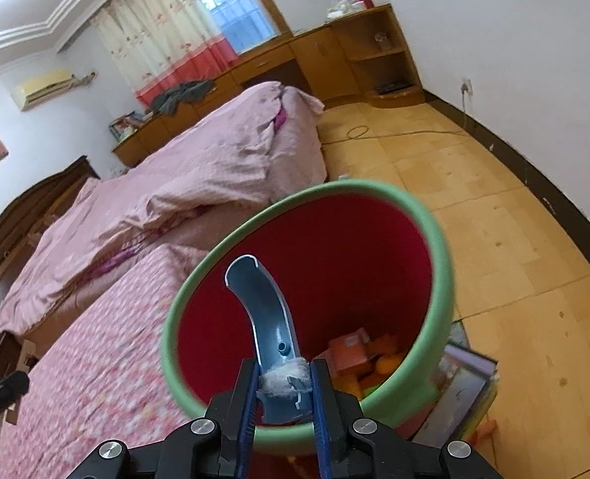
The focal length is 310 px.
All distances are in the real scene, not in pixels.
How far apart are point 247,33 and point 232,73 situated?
0.715 meters

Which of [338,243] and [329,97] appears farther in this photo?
[329,97]

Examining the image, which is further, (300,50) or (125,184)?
(300,50)

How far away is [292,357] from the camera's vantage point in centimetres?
11.3

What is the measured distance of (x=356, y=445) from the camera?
0.065 metres

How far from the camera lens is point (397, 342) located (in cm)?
38.8

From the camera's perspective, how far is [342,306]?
0.398m

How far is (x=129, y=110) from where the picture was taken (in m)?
3.172

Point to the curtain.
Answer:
(164, 33)

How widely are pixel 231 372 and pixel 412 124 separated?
1936mm

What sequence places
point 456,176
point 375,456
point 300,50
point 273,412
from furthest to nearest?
1. point 300,50
2. point 456,176
3. point 273,412
4. point 375,456

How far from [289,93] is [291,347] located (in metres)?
1.959

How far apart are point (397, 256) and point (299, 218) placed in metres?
0.110

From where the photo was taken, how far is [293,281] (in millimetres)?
363

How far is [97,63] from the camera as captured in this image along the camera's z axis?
2730 mm

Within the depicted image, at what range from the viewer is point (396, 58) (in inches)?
80.76

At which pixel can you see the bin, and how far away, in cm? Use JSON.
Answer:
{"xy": [434, 266], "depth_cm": 18.3}

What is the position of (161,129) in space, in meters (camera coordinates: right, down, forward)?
(-1.427, -1.246, 2.986)

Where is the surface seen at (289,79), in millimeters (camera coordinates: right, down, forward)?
(-46, -1597, 2754)
